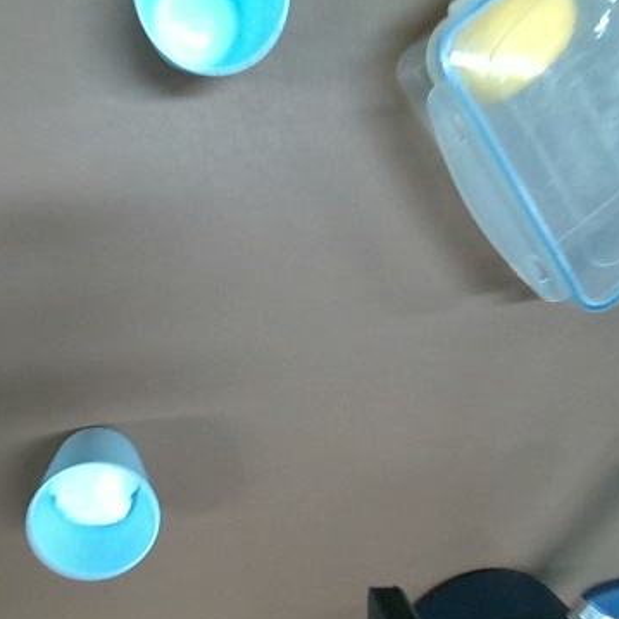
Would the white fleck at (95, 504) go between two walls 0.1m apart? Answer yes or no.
Yes

